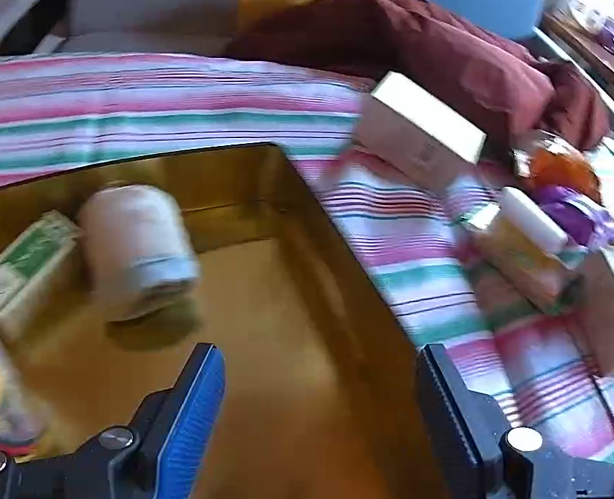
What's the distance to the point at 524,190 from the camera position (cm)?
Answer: ~40.2 cm
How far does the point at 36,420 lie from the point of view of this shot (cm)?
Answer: ~16.6 cm
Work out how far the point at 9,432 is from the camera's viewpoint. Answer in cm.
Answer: ~15.2 cm
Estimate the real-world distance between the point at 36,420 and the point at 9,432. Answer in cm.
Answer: ~1.5 cm
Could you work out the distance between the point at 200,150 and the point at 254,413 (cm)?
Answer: ~15.6 cm
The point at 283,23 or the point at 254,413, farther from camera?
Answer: the point at 283,23
